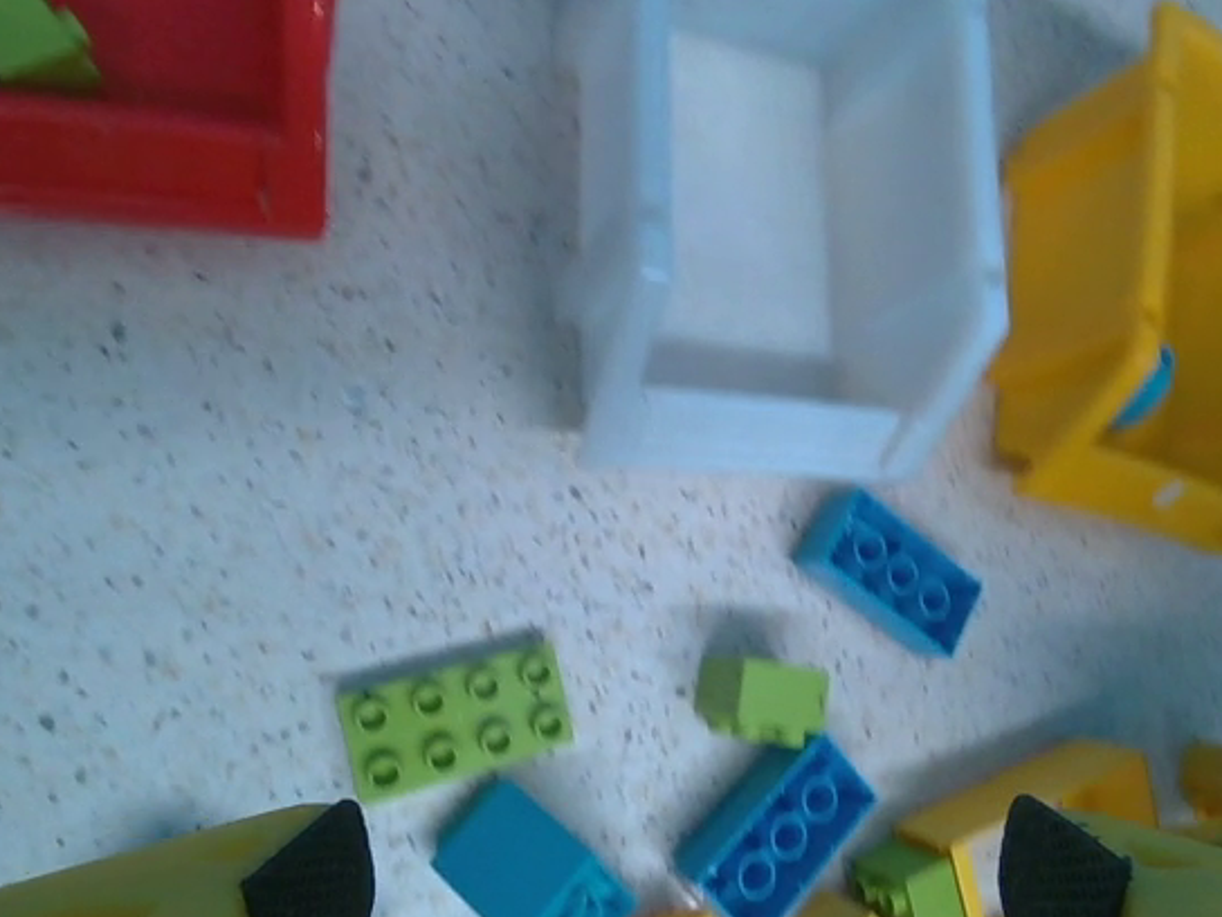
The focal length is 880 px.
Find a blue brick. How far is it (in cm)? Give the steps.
Pixel: (758, 852)
Edges: (712, 903), (844, 758)
Apparent size = √((844 - 712)² + (903 - 758)²) = 196 px
True size ≈ 6.3 cm
Depth = focal length × true size / apparent size = 880 × 6.3 / 196 = 28.3 cm
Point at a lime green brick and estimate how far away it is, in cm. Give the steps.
Pixel: (753, 700)
Edges: (696, 691), (825, 710)
Apparent size = √((825 - 696)² + (710 - 691)²) = 130 px
True size ≈ 4.2 cm
Depth = focal length × true size / apparent size = 880 × 4.2 / 130 = 28.4 cm
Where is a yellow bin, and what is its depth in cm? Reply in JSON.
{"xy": [1202, 275], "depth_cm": 40.4}
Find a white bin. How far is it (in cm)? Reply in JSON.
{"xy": [782, 295], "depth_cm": 32.3}
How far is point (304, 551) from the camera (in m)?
0.25
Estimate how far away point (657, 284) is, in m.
0.22
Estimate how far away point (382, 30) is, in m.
0.28
